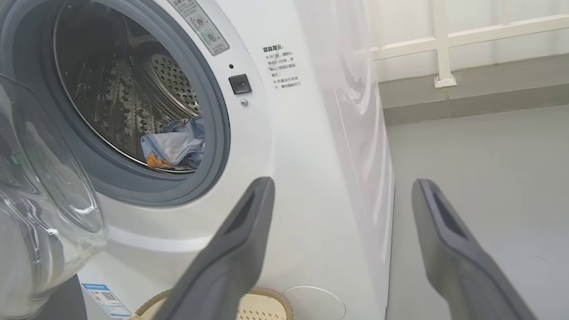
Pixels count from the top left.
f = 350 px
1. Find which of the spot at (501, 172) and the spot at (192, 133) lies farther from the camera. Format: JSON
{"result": "spot at (501, 172)"}
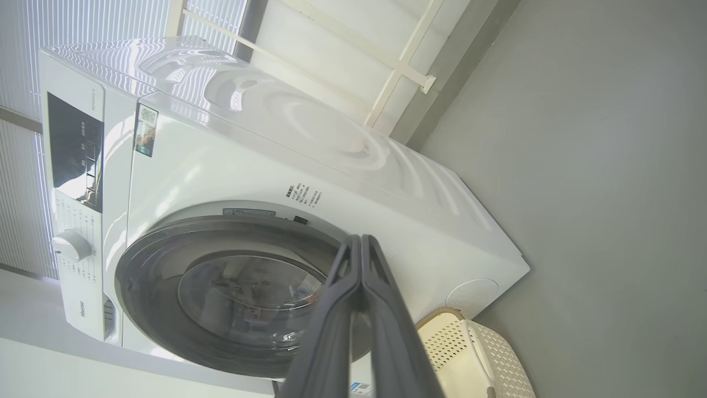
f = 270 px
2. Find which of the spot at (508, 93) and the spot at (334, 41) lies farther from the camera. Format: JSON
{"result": "spot at (334, 41)"}
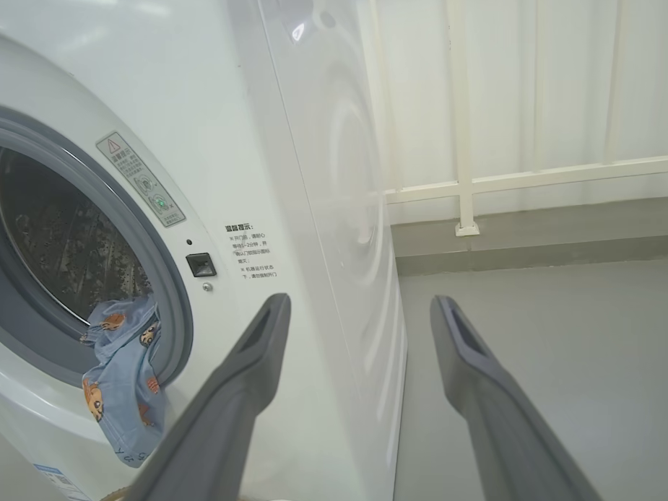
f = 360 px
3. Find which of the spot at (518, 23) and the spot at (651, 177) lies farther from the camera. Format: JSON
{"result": "spot at (651, 177)"}
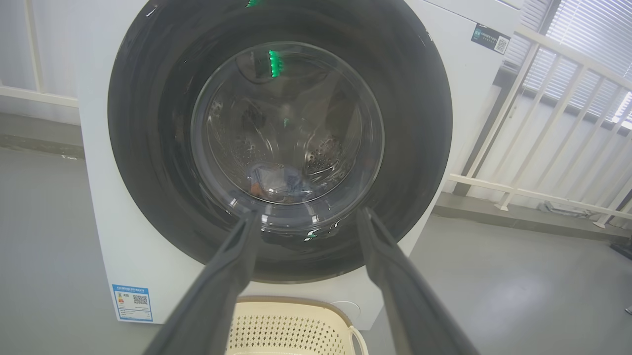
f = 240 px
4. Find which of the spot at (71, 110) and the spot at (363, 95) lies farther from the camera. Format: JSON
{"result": "spot at (71, 110)"}
